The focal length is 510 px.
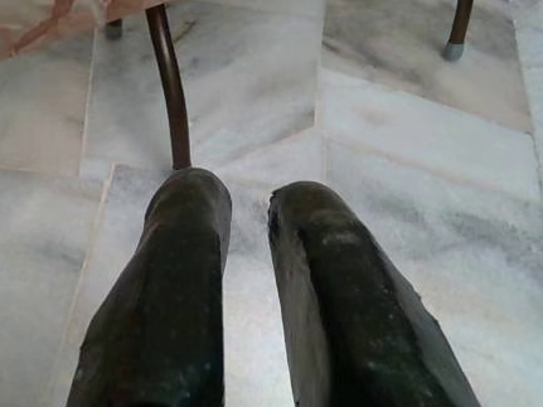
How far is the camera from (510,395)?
61.1 cm

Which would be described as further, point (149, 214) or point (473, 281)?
point (473, 281)

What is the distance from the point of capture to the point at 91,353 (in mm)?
66

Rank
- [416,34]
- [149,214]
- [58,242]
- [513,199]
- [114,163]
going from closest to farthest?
[149,214] → [58,242] → [114,163] → [513,199] → [416,34]

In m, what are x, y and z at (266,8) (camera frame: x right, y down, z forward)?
(-0.010, -0.322, 0.830)

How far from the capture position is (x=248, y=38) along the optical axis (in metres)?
0.793

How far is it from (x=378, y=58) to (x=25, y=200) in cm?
56.7

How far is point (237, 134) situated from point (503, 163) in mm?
386

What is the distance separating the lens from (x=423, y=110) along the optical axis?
2.583 ft

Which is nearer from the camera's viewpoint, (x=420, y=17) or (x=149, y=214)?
(x=149, y=214)

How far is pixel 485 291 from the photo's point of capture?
66.5cm

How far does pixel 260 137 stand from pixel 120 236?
236mm

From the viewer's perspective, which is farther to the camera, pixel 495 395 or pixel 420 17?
pixel 420 17

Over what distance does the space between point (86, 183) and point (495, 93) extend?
0.636m

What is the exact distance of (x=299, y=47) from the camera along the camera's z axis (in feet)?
2.631

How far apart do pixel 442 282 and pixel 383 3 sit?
49.2 cm

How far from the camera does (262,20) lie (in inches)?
32.15

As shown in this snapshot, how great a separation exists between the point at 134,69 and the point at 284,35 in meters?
0.246

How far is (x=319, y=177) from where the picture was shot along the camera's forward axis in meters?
0.696

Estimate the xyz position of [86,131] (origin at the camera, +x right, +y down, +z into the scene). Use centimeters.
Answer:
(-25.1, -9.7, 66.5)

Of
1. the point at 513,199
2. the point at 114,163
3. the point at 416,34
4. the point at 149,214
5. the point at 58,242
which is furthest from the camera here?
the point at 416,34

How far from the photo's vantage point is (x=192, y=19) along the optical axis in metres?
0.793

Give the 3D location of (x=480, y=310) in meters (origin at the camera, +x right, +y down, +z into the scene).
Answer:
(0.252, 0.129, 0.652)
